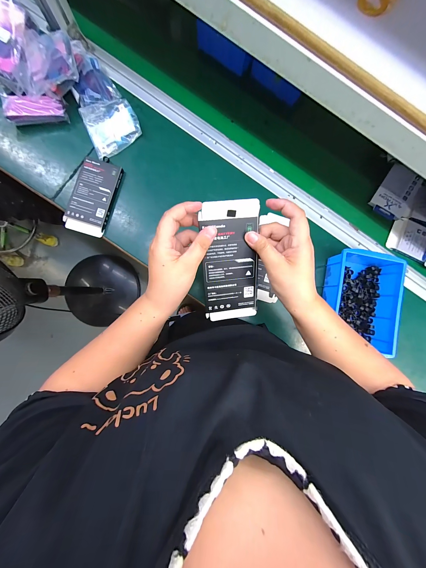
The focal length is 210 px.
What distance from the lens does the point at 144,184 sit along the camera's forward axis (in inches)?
17.43

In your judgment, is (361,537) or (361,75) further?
(361,75)

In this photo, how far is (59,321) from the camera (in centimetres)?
112.5

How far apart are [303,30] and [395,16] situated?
114 mm

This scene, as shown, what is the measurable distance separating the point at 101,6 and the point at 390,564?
1078mm

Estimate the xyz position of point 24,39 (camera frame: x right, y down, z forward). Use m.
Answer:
(-0.338, -0.439, 0.373)

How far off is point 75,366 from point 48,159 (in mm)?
437

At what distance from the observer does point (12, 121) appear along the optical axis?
41.2 cm

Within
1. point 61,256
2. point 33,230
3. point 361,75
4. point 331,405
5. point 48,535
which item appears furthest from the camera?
point 61,256

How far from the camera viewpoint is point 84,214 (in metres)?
0.419

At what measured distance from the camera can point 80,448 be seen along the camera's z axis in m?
0.140

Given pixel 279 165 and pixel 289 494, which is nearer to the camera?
pixel 289 494

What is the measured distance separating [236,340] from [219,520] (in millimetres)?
181

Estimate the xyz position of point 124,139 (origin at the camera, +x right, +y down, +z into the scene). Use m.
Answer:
(-0.185, -0.301, 0.432)

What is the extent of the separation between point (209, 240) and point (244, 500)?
22.8cm

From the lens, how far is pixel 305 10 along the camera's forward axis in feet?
0.829

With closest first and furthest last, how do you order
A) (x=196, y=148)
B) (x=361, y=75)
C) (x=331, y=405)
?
(x=331, y=405) < (x=361, y=75) < (x=196, y=148)

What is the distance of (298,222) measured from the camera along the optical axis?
0.787 feet

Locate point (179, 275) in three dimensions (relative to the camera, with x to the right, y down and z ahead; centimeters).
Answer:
(-4.0, -1.0, 25.0)

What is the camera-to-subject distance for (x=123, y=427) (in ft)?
0.504

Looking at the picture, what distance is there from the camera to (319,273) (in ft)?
1.543

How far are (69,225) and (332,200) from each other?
1.906 ft
